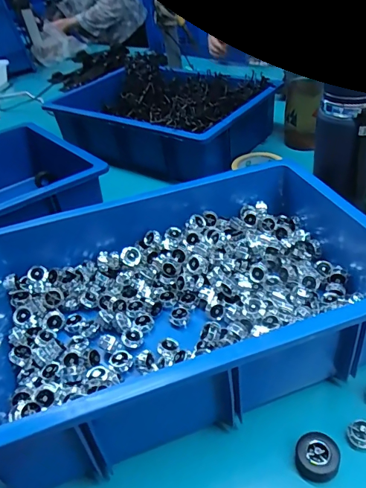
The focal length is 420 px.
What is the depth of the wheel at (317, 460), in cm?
36.4
